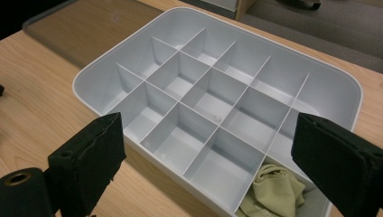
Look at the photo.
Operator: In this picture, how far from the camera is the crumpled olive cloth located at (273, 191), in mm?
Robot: Its depth is about 207 mm.
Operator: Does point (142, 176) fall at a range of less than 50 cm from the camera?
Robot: yep
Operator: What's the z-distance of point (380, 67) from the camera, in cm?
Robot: The depth is 119.0 cm.
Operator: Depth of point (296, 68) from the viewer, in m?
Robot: I'd estimate 0.294 m.
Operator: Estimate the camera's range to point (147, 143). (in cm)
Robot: Point (147, 143) sits about 23.8 cm away.
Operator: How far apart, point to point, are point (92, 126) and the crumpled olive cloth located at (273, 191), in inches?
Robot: They're about 7.9 in apart.
